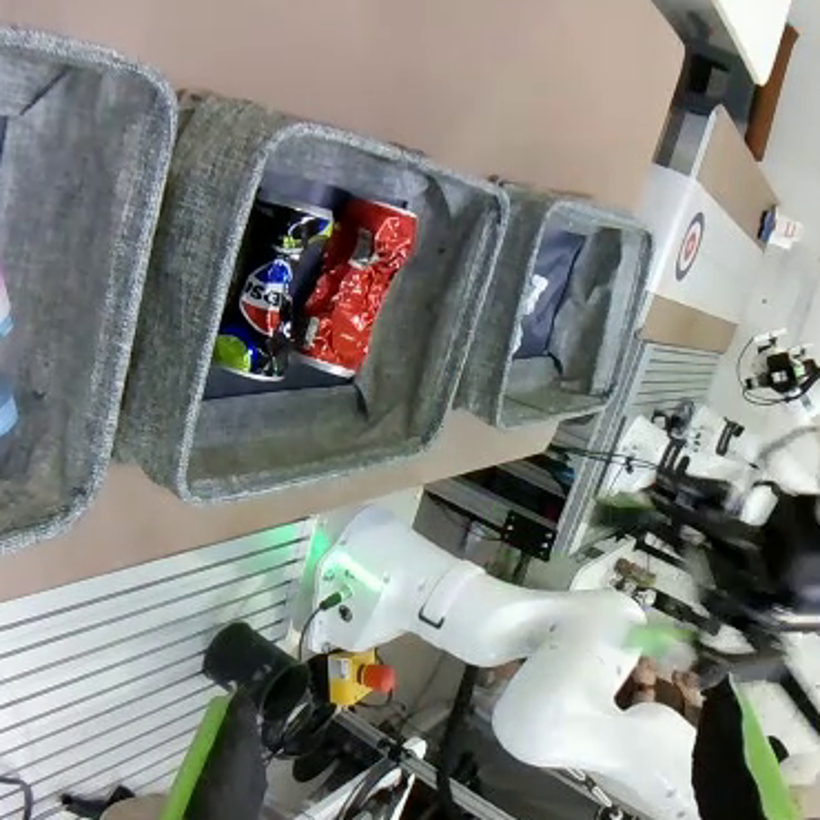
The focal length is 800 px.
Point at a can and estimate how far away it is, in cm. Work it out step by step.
Pixel: (255, 326)
Opposite edges: (242, 372), (296, 205)
Size in the image = √((296 - 242)² + (372 - 205)²) = 176 px
Physical size ≈ 10.7 cm
Depth = focal length × physical size / size in the image = 800 × 10.7 / 176 = 48.6 cm
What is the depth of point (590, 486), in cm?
198.1
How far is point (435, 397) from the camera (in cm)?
64.8
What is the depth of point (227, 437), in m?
0.547
